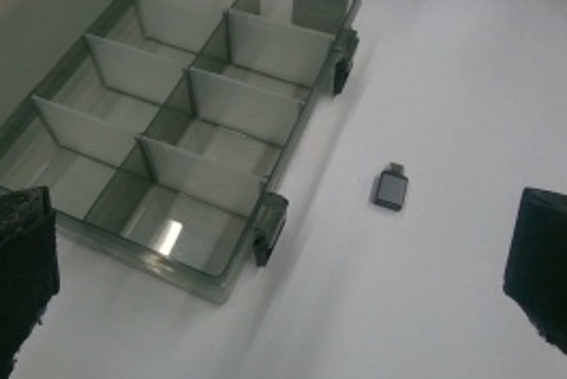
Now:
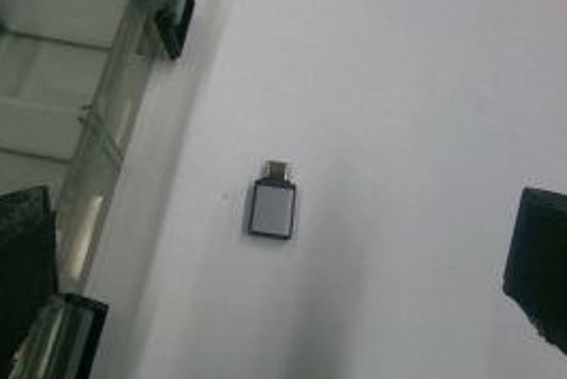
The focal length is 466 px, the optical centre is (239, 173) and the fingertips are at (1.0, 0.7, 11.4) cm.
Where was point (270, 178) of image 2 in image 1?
[391, 171]
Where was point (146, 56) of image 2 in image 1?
[324, 87]
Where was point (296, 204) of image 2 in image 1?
[407, 189]
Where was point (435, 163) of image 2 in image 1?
[501, 181]
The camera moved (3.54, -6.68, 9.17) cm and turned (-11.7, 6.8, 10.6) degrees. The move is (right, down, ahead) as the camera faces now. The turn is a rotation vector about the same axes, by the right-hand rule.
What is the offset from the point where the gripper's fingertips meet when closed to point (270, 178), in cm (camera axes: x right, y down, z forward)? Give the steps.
Match in image 1: (391, 171)
Lens distortion: small
With the camera's turn undone = (391, 171) rotated by (11.7, -6.8, -10.6) degrees = (324, 53)
Disparity in y = 53 − 178 = -125 px
Pixels from centre = 53 − 173 = -120 px
Depth = (focal length × move down − pixels from centre × move ahead) / disparity = (466 × (-6.68) − (-120) × 9.17) / (-125) = (-3112.88 − (-1100.4)) / (-125) = -2012.48 / (-125) = 16.1 cm
Right of the camera = (x − centre x) × depth / focal length = (270 − 239) × 16.1 / 466 = 1.1 cm
Down from the camera = (y − centre y) × depth / focal length = (178 − 173) × 16.1 / 466 = 0.2 cm
Offset = (right, down, depth) − fingertips = (1.1, 0.2, 16.1) − (1.0, 0.7, 11.4) = (0.1, -0.5, 4.7) cm
Is that point where the fingertips would close? no
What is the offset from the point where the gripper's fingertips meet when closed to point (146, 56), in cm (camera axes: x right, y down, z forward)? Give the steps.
Match in image 1: (324, 87)
Lens distortion: small
With the camera's turn undone = (324, 87) rotated by (11.7, -6.8, -10.6) degrees = (244, -25)
Disparity in x = 244 − 146 = 98 px
Pixels from centre = 244 − 239 = 5 px
Depth = (focal length × move right − pixels from centre × move ahead) / disparity = (466 × 3.54 − 5 × 9.17) / 98 = (1649.64 − 45.85) / 98 = 1603.79 / 98 = 16.4 cm
Right of the camera = (x − centre x) × depth / focal length = (146 − 239) × 16.4 / 466 = -3.3 cm
Down from the camera = (y − centre y) × depth / focal length = (56 − 173) × 16.4 / 466 = -4.1 cm
Offset = (right, down, depth) − fingertips = (-3.3, -4.1, 16.4) − (1.0, 0.7, 11.4) = (-4.3, -4.8, 5.0) cm
Is that point where the fingertips would close? no
